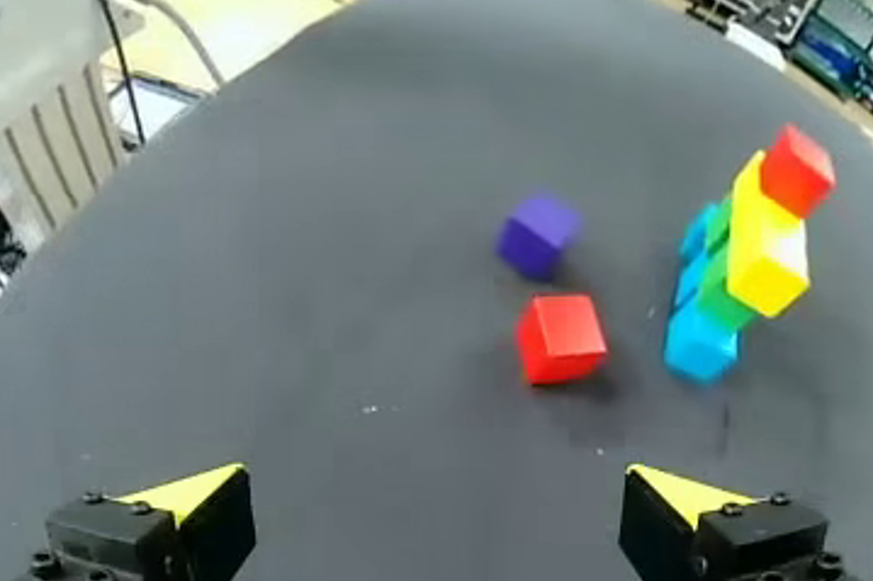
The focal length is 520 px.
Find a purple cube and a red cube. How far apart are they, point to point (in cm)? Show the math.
Purple cube: at (533, 237), depth ≈ 25.6 cm
Red cube: at (562, 341), depth ≈ 22.1 cm
Gap in the image plane ≈ 5.0 cm
Depth gap = 25.6 − 22.1 = 3.5 cm
Distance = √(gap in the image plane² + depth gap²) = √(5.0² + 3.5²) = 6.1 cm
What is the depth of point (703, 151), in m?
0.393
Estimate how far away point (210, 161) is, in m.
0.276
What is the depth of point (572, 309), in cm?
23.0
